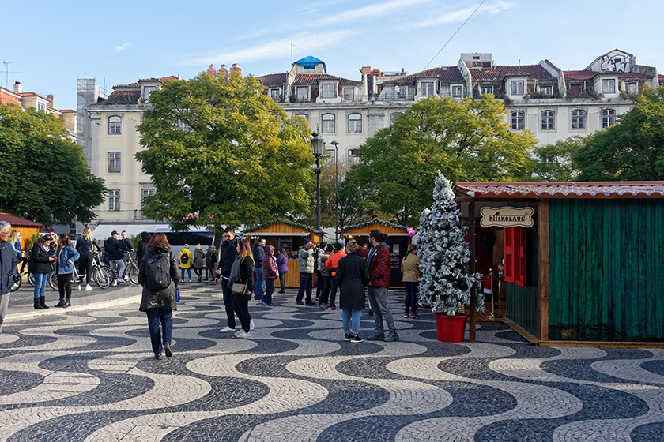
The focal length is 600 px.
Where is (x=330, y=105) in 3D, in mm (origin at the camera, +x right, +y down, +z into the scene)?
(-108, -10538, 54875)

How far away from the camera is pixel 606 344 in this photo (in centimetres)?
1006

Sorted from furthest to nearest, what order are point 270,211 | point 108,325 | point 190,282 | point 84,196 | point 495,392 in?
point 84,196 > point 270,211 > point 190,282 > point 108,325 > point 495,392

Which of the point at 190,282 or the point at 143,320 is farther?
the point at 190,282

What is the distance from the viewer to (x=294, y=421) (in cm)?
563

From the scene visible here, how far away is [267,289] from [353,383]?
32.9 ft

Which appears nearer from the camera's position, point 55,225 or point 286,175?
point 286,175

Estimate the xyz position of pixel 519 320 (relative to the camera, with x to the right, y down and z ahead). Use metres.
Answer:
(3.81, 2.01, 12.23)

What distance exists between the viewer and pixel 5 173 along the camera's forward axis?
3938 cm

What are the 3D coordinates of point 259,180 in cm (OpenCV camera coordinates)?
(-379, -213, 3158)

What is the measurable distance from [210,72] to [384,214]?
3097 centimetres

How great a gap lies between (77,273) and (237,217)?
11388 mm

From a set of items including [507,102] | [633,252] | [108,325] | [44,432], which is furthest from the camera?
[507,102]

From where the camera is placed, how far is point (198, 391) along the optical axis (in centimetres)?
675

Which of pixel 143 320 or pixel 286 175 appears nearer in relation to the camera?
pixel 143 320

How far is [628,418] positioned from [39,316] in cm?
1188

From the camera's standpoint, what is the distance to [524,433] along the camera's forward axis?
5336 mm

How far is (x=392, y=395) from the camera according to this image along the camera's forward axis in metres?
6.65

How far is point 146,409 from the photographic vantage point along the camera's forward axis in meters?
5.96

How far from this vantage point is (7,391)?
664cm

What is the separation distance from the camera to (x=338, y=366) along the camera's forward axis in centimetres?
825

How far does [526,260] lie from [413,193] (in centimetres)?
2452

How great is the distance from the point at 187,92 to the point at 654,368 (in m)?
29.4
